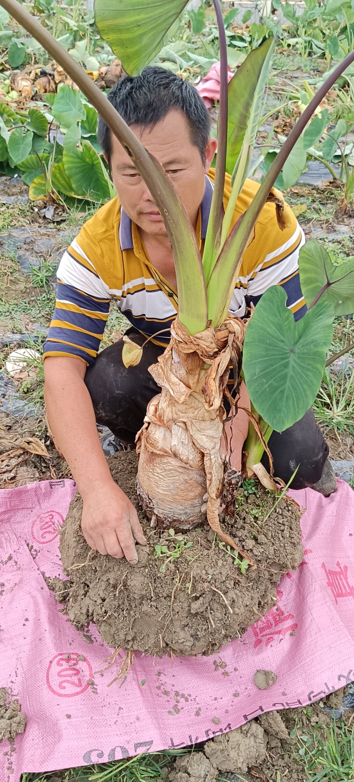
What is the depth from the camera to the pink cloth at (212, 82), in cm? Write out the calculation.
Edge pixels: (228, 66), (202, 99)
Actual size across the line of sight ~ 22.9 cm
Size in the image = sqrt((228 - 202)**2 + (99 - 66)**2) = 42 px
Focal length ~ 570 px
Depth = focal length * actual size / size in the image = 570 * 22.9 / 42 = 310.8 cm
